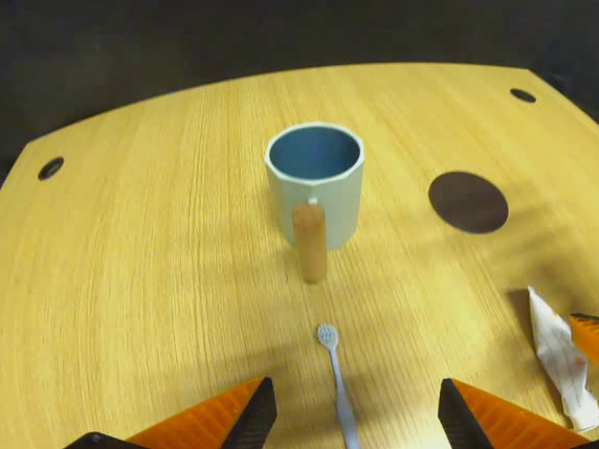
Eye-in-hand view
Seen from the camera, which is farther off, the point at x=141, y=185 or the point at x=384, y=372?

the point at x=141, y=185

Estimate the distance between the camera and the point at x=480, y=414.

9.3 cm

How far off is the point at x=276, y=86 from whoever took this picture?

53.5 cm

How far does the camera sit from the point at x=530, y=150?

40.8 cm

